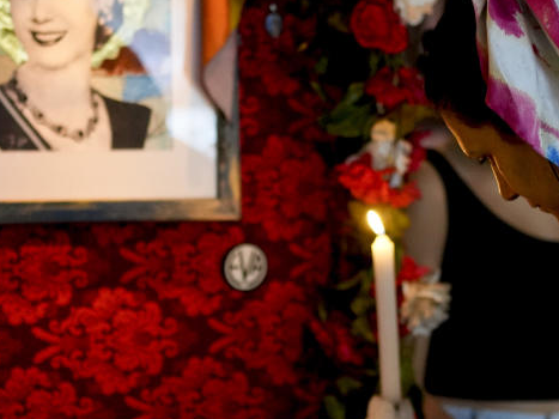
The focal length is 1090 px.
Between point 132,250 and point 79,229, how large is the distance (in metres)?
0.11

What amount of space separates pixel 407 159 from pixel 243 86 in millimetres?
350

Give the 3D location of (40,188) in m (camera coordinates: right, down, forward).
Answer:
(-0.43, -0.04, 2.00)

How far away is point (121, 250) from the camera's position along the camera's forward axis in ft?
6.82

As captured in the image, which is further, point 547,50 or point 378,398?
point 378,398

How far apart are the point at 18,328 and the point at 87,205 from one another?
10.3 inches

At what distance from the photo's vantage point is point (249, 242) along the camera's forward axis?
2.13 meters

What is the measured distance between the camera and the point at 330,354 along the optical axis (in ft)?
6.97

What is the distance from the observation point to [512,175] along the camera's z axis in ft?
4.18

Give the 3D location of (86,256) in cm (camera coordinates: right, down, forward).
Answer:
(-36, 9, 206)

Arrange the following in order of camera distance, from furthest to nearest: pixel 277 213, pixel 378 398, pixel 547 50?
pixel 277 213 > pixel 378 398 > pixel 547 50

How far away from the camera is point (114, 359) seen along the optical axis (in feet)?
6.83

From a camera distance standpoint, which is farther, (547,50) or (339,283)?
(339,283)

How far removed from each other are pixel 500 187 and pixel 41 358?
105cm

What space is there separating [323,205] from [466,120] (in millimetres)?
926

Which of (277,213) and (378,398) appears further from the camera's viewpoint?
(277,213)

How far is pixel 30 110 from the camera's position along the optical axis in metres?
1.99

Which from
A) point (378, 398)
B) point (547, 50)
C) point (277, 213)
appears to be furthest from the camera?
point (277, 213)

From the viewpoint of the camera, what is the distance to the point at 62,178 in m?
2.01

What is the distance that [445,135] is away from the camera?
2449mm

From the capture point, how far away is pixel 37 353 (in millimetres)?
2053

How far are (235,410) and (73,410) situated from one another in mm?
304

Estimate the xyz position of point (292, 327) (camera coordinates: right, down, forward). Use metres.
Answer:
(0.03, 0.23, 2.15)
